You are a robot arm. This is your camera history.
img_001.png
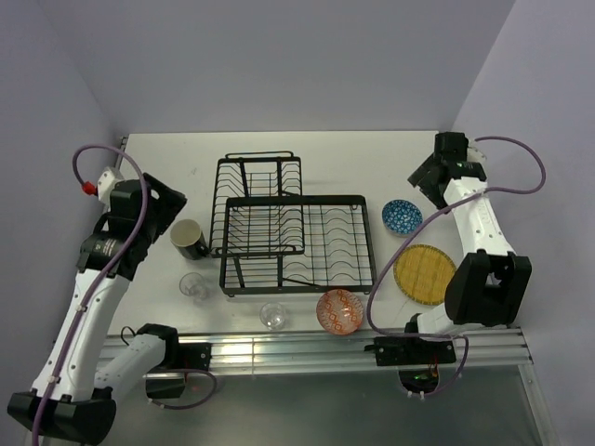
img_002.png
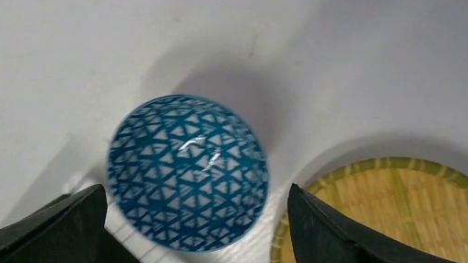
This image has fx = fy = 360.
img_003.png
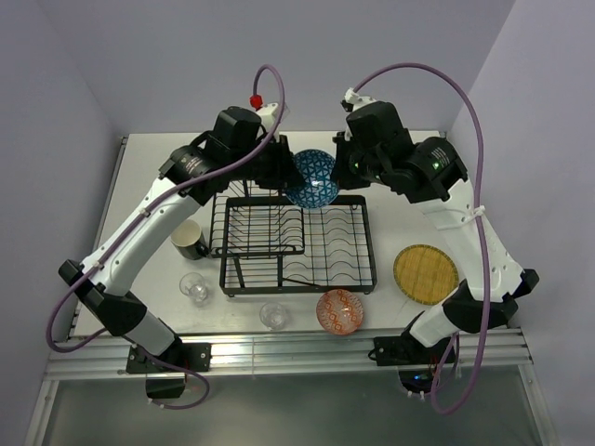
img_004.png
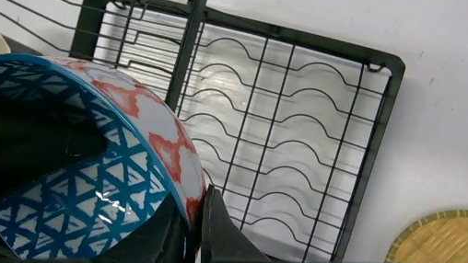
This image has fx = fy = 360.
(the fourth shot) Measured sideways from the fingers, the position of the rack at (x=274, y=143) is 9.2 cm right.
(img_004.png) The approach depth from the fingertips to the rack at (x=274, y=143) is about 23.6 cm.
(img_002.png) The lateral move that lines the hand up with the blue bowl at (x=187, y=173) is 1.0 cm left.
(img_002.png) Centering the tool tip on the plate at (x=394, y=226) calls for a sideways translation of 15.3 cm right.
